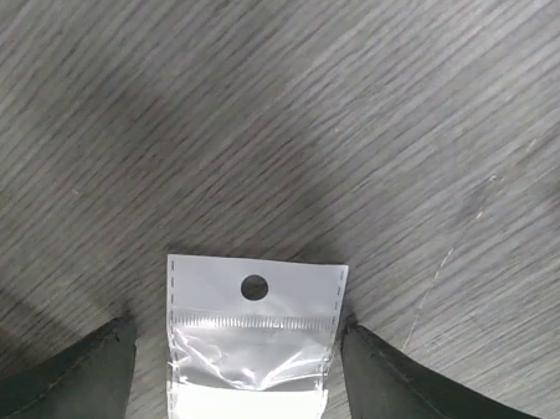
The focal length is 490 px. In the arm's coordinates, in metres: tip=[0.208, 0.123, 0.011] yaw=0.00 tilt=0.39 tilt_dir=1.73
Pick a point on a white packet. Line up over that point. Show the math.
White packet: pixel (251, 321)
Where the gripper would land: (238, 331)
Gap right in the picture ≈ 0.004 m
Gap up in the picture ≈ 0.004 m
Picture right, in the arm's axes = (cos(yaw), sin(yaw)) = (cos(0.00), sin(0.00)) = (1.000, 0.000)
Picture up, in the arm's axes = (-sin(yaw), cos(yaw)) = (0.000, 1.000)
Move = gap right * picture right + gap up * picture up = 0.004 * (1.000, 0.000) + 0.004 * (0.000, 1.000) = (0.004, 0.004) m
Goal = tip + move = (0.208, 0.123) + (0.004, 0.004) = (0.212, 0.127) m
Length of the move = sqrt(0.004^2 + 0.004^2) = 0.006 m
Lined up already (within 0.02 m)? 0.006 < 0.02, so yes
